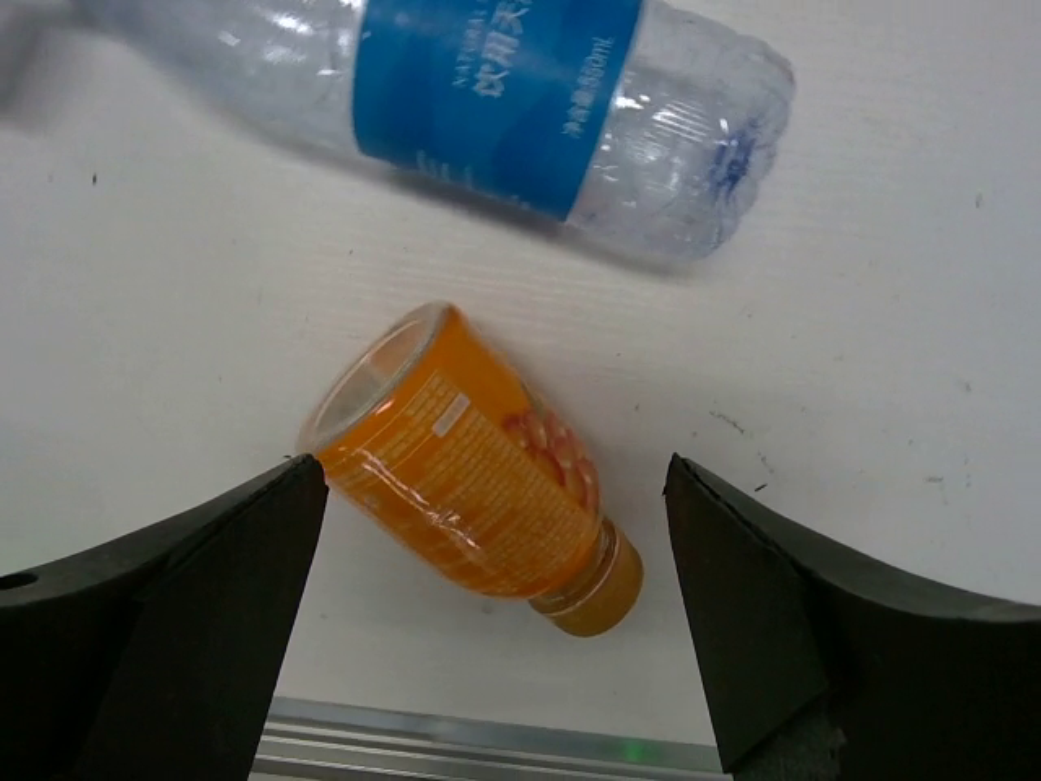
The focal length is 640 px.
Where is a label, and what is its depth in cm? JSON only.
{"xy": [482, 96], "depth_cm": 15.5}
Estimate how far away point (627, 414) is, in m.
0.233
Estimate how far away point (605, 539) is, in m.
0.213
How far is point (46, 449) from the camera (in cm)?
23.7
